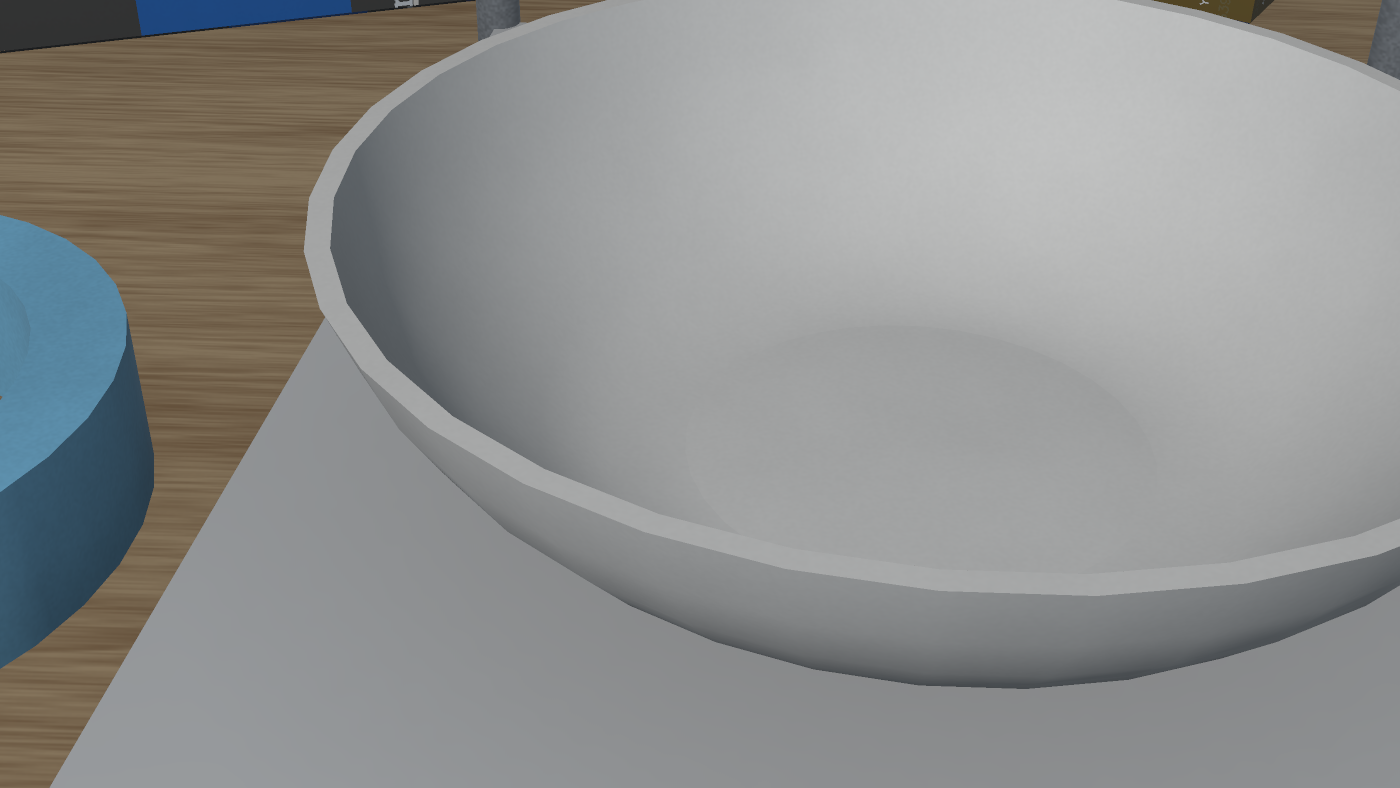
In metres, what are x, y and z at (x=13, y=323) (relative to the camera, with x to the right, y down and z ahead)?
(-0.101, -0.010, 0.256)

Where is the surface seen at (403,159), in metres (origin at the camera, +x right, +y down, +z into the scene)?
(-0.040, -0.032, 0.235)

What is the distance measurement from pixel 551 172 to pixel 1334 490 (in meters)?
0.118

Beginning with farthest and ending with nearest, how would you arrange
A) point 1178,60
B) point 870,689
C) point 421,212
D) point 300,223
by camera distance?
point 300,223 > point 1178,60 > point 421,212 > point 870,689

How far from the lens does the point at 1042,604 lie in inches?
6.03

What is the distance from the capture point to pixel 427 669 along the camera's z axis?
8.09 inches

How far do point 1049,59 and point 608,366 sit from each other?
8.9 cm

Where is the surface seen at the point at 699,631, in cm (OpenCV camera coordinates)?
(0.0, 2.4, 17.9)

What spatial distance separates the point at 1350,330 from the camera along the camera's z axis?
23.8 cm

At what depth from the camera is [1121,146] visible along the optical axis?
0.272 m

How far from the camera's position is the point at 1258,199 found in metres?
0.259

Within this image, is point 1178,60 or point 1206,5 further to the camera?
point 1206,5

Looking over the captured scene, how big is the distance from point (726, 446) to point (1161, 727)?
69 mm

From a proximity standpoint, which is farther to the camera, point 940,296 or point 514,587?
point 940,296

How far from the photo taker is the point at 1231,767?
0.636 ft

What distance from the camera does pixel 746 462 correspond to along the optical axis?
0.234 metres

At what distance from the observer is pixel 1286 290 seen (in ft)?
0.820

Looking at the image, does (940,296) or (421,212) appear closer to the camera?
(421,212)

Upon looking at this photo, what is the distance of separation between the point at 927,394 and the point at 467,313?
0.217 ft

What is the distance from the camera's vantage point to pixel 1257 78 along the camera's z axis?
26.2 centimetres

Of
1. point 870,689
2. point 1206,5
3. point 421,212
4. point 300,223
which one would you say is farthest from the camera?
point 1206,5

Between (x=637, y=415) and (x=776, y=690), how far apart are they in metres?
0.053

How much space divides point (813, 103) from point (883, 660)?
134 mm
